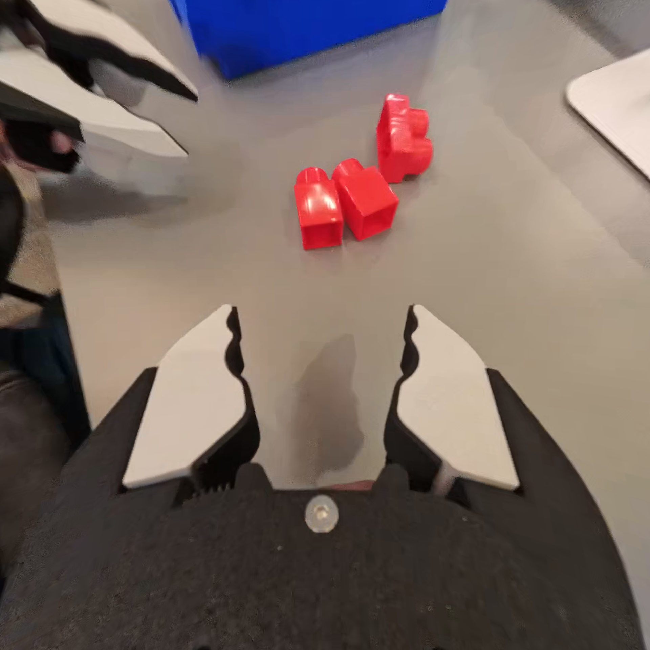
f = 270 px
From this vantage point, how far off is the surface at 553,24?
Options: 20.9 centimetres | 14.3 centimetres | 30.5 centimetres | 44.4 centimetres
30.5 centimetres
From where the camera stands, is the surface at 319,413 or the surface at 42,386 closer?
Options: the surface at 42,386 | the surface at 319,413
the surface at 319,413
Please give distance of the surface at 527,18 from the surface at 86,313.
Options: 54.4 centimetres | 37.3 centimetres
54.4 centimetres
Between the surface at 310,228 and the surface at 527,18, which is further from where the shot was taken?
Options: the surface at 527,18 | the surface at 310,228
the surface at 527,18
